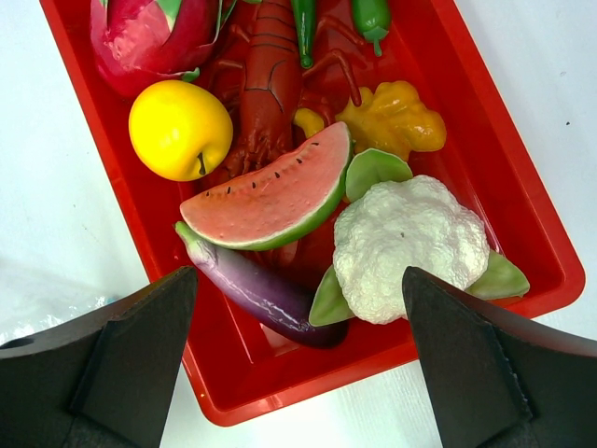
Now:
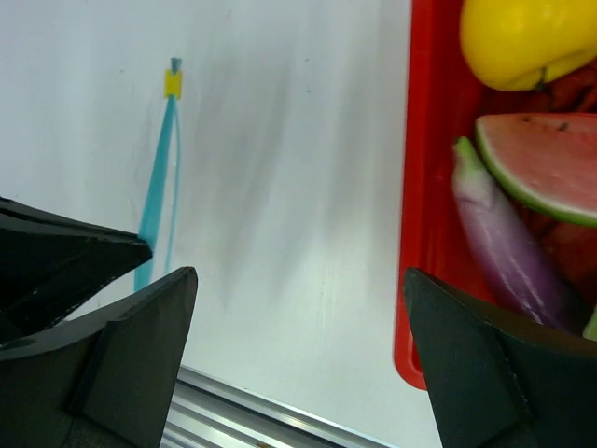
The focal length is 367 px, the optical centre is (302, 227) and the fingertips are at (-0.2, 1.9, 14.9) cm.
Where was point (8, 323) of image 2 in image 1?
out of view
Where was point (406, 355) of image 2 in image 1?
[209, 404]
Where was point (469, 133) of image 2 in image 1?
[180, 218]
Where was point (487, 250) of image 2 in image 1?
[233, 291]
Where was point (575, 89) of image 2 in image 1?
[238, 160]
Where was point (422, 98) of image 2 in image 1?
[131, 209]
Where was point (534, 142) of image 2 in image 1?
[215, 207]
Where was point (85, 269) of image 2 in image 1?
out of view
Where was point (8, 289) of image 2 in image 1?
out of view
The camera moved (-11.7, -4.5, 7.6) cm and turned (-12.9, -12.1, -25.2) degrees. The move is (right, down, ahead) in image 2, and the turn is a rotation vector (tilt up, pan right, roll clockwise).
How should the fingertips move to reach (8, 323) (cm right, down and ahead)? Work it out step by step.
Match in image 1: out of view, so can't triangulate
Depth ≈ 18.0 cm
Right of the camera ≈ -14.6 cm
Down from the camera ≈ 4.8 cm
Offset = (right, down, depth) - fingertips = (-14.6, 4.8, 18.0) - (-0.2, 1.9, 14.9) = (-14.4, 2.9, 3.1) cm
Is that point where the fingertips would close? no
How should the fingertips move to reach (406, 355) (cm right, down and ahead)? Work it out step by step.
Match in image 1: (209, 404)
Lens distortion: small
Corrected for the turn = (209, 404) rotated by (12.9, 12.1, 25.2) degrees = (248, 274)
Parallax in x = 248 - 406 = -158 px
Pixels from centre = 248 - 302 = -54 px
Depth = (focal length * move right - pixels from centre * move ahead) / parallax = (367 * (-11.7) - (-54) * 7.6) / (-158) = (-4293.9 - (-410.4)) / (-158) = -3883.5 / (-158) = 24.6 cm
Right of the camera = (x - centre x) * depth / focal length = (406 - 302) * 24.6 / 367 = 7.0 cm
Down from the camera = (y - centre y) * depth / focal length = (355 - 227) * 24.6 / 367 = 8.6 cm
Offset = (right, down, depth) - fingertips = (7.0, 8.6, 24.6) - (-0.2, 1.9, 14.9) = (7.2, 6.7, 9.7) cm
Is that point where the fingertips would close? no
